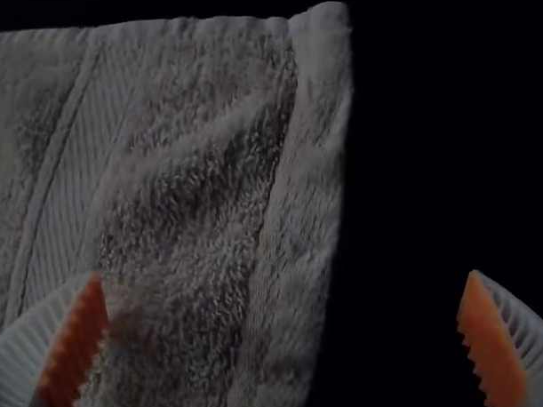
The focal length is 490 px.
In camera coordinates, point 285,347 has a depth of 11.6 cm.
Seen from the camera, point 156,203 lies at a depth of 12.9 cm.
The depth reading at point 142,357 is 11.7 cm.
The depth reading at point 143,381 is 11.5 cm.
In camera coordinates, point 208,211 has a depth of 12.8 cm.
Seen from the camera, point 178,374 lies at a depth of 11.6 cm.
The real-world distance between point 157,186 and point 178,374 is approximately 5.1 cm.
